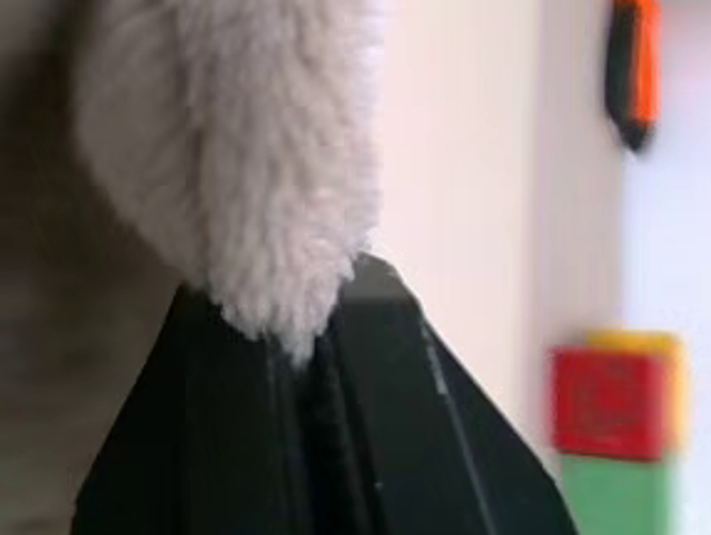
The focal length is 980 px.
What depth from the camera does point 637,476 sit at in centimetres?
42.4

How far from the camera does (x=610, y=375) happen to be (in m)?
0.42

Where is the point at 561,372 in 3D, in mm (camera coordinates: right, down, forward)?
(82, 43, 427)

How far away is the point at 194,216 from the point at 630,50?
0.51 metres

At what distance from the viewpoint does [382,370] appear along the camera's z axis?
0.07 m

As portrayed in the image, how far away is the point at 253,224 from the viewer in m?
0.07

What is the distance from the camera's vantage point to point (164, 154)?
0.07 metres

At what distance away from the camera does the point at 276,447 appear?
0.07m

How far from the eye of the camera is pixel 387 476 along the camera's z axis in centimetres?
6.4

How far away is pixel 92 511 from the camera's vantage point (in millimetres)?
62

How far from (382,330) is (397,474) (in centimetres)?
1.0

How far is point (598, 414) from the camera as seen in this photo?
42.4cm

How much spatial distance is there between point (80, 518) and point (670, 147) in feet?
1.86

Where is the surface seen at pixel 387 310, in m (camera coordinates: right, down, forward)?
(0.002, 0.003, 0.070)

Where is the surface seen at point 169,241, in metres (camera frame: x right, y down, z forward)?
(-0.014, -0.002, 0.070)
